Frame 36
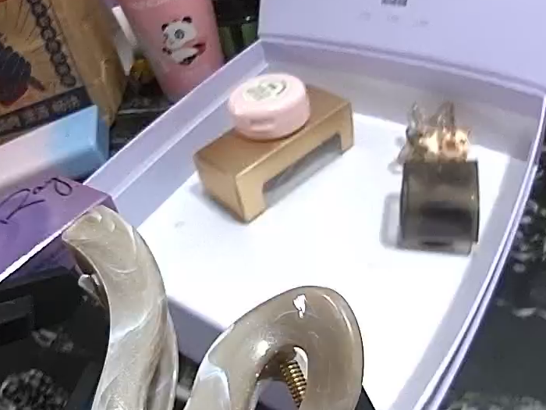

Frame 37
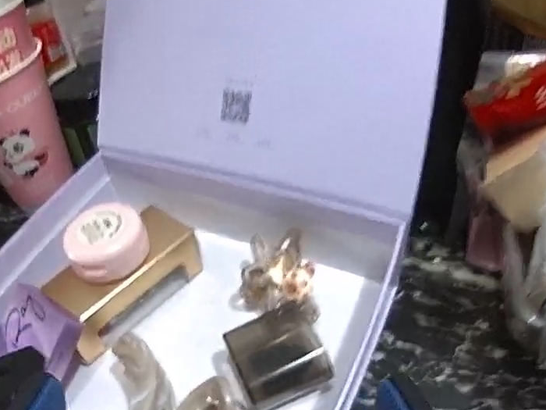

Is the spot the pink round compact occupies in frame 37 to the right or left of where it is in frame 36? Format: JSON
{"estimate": "left"}
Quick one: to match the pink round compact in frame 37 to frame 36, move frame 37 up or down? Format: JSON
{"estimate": "up"}
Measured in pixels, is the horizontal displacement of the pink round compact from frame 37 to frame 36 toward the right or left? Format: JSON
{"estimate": "right"}
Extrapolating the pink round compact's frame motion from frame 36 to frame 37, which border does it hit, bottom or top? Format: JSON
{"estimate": "bottom"}
